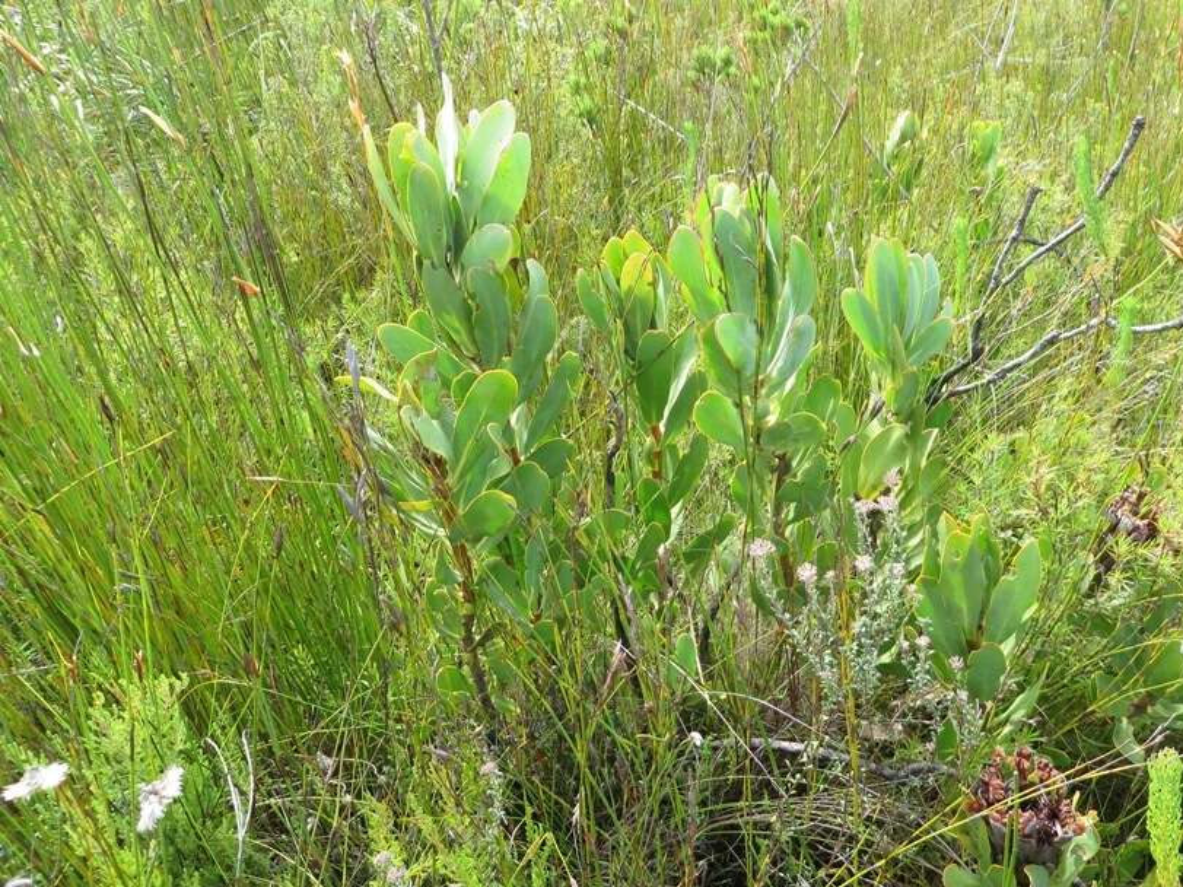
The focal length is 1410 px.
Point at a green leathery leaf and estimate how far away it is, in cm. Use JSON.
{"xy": [483, 155], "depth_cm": 100.6}
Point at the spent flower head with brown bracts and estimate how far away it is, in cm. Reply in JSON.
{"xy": [1027, 797], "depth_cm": 94.2}
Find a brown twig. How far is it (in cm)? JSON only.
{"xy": [1058, 337], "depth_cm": 117.7}
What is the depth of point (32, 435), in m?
1.233
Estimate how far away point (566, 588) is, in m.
1.095
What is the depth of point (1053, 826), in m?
0.956
